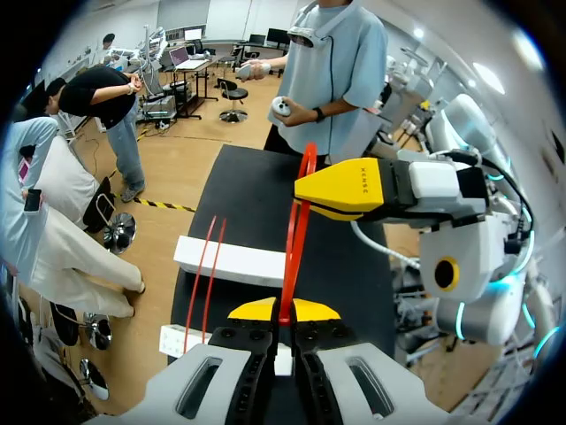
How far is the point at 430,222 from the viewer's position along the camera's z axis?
0.401 ft

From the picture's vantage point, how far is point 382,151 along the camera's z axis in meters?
2.115

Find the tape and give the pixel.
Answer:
[297,240]

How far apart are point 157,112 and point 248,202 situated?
88.23 inches

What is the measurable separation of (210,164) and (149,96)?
1497mm

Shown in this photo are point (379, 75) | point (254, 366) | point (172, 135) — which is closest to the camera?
point (254, 366)

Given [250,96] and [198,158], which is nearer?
[198,158]

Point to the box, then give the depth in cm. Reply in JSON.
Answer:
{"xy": [234, 262], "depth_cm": 38.8}

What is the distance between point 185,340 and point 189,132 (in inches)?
86.48

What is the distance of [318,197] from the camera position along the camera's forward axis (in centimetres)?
9.9

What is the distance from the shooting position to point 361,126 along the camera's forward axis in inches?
60.55

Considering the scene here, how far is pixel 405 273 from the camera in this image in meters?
1.102

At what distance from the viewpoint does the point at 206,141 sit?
1.792 meters

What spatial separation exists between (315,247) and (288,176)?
0.291m

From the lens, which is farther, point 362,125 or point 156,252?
point 362,125

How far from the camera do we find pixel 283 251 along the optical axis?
545 millimetres

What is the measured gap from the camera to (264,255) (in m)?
0.413

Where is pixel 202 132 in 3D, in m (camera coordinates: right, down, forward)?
(-0.993, -1.004, 1.858)

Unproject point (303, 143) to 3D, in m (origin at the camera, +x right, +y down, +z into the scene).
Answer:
(0.067, -0.306, 0.724)
